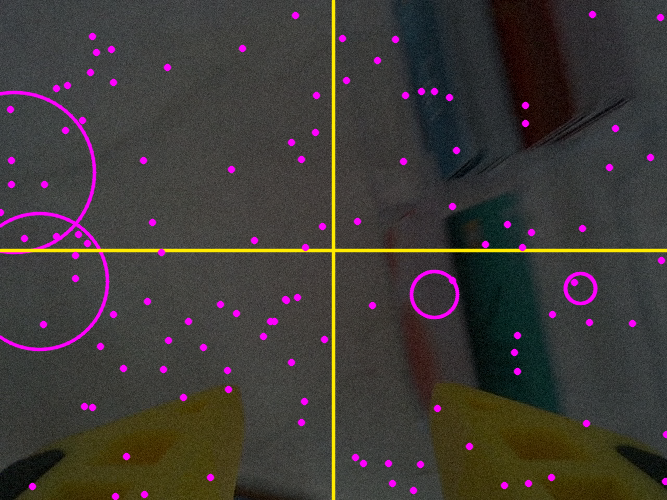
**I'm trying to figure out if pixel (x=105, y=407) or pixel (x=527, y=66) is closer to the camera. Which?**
Pixel (x=527, y=66)

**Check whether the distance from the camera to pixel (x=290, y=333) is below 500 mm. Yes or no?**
Yes

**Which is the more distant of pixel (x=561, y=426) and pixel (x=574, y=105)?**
Pixel (x=574, y=105)

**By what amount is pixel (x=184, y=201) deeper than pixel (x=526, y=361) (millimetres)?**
103 mm

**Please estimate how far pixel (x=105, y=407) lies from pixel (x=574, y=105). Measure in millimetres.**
279 mm

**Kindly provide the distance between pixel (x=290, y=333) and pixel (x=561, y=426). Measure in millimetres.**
164 mm

